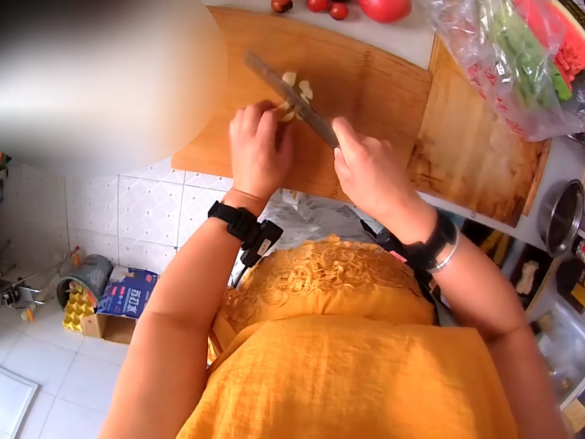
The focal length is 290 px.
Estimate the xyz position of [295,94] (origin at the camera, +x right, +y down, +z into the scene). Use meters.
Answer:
(0.006, -0.171, 0.371)

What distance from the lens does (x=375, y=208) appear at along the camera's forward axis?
29.3 cm

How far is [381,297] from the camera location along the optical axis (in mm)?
294

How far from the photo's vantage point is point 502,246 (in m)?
1.02

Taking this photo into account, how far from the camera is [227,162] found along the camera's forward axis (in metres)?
0.40

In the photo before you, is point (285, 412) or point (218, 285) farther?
point (218, 285)

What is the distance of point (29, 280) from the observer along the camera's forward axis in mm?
899

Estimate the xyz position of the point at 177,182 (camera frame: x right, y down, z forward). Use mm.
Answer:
(-471, -158, 1129)

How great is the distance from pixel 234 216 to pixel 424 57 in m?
0.39

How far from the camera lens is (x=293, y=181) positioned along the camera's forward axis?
0.44 meters

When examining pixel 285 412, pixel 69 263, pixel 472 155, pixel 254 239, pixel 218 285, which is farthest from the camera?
pixel 69 263

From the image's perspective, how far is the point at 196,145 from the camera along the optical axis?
39.3cm

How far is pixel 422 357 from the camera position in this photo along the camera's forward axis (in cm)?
18.8

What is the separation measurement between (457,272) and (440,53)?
1.152 ft

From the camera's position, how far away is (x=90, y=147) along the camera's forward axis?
3.255 ft

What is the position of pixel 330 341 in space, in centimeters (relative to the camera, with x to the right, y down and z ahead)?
(2.9, 8.8, 19.7)

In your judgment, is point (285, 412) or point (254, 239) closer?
point (285, 412)

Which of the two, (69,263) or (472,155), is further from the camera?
(69,263)

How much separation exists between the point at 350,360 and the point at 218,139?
13.11 inches

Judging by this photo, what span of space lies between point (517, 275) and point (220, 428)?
938mm

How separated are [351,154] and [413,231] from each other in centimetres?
9.9

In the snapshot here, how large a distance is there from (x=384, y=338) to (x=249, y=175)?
245 millimetres

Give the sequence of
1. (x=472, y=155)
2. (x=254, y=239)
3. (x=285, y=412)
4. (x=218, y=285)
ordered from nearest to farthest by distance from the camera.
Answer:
(x=285, y=412), (x=218, y=285), (x=254, y=239), (x=472, y=155)
